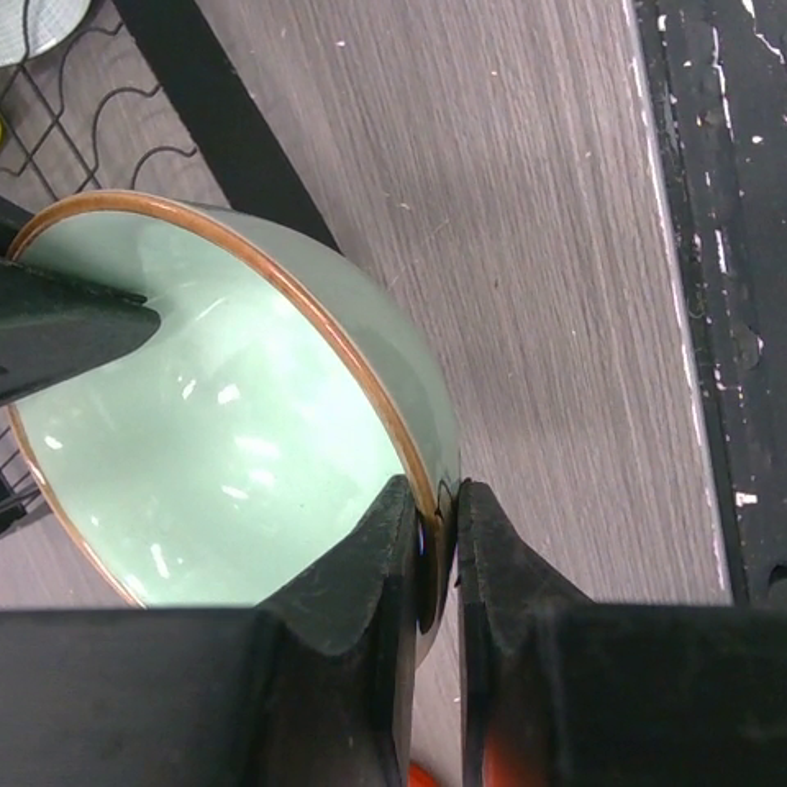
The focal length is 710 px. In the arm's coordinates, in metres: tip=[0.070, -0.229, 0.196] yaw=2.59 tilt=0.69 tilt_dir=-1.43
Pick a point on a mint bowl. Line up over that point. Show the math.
Mint bowl: at (228, 443)
Where the gripper would land: (643, 306)
Gap right in the picture ≈ -0.067 m
Gap up in the picture ≈ -0.009 m
Picture right, in the arm's axes = (cos(yaw), sin(yaw)) = (cos(2.59), sin(2.59)) = (-0.852, 0.524)
Picture up, in the arm's axes = (-sin(yaw), cos(yaw)) = (-0.524, -0.852)
Move = gap right * picture right + gap up * picture up = -0.067 * (-0.852, 0.524) + (-0.009) * (-0.524, -0.852) = (0.062, -0.027) m
New position = tip + move = (0.070, -0.229) + (0.062, -0.027) = (0.132, -0.256) m
Distance to move = sqrt(0.062^2 + (-0.027)^2) = 0.068 m
Lined up already (within 0.02 m)? 0.068 >= 0.02, so no
